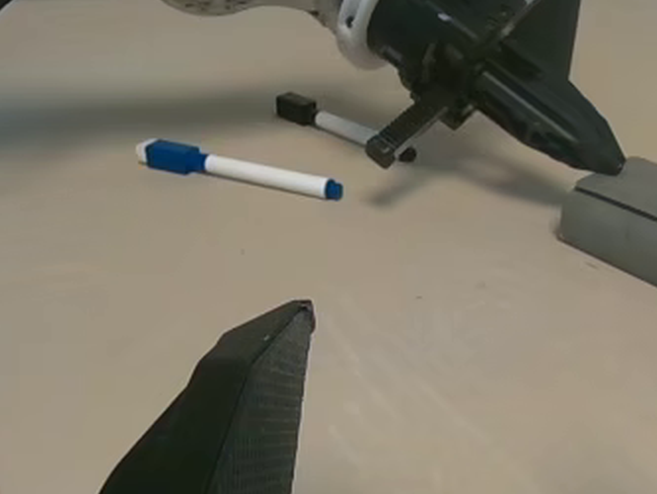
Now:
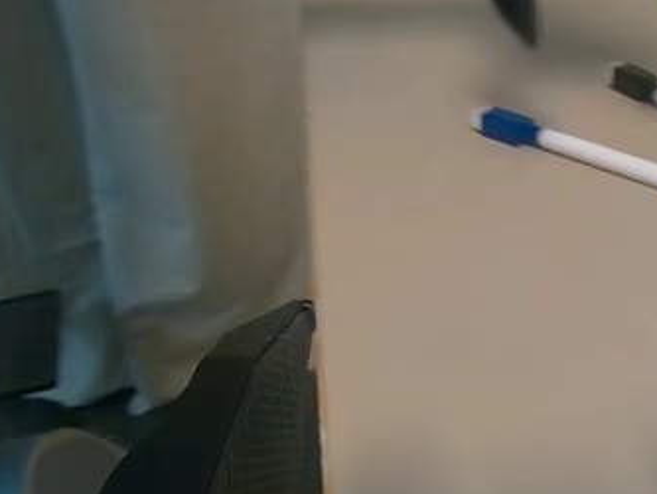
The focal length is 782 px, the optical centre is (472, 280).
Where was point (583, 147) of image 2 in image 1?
[247, 168]
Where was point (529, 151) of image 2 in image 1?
[197, 177]
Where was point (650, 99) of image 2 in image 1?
[312, 123]
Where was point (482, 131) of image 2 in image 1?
[148, 163]
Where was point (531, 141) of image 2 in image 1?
[199, 168]
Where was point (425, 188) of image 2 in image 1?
[90, 221]
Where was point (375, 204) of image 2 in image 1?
[37, 241]
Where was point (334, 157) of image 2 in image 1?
out of view
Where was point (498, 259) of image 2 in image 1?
[168, 275]
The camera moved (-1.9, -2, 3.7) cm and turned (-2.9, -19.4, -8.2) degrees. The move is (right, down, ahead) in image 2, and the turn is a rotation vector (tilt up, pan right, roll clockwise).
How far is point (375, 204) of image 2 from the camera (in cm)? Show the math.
In image 1: (37, 241)
Lens distortion: small
With the camera's turn undone = (37, 241) rotated by (2.9, 19.4, 8.2) degrees = (348, 170)
Disparity in y = 170 − 204 = -34 px
Pixels from centre = 170 − 280 = -110 px
Depth = (focal length × move down − pixels from centre × move ahead) / disparity = (782 × (-2) − (-110) × 3.7) / (-34) = (-1564 − (-407)) / (-34) = -1157 / (-34) = 34.0 cm
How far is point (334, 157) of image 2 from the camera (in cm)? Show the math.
In image 1: out of view, so can't triangulate
Depth ≈ 37.1 cm
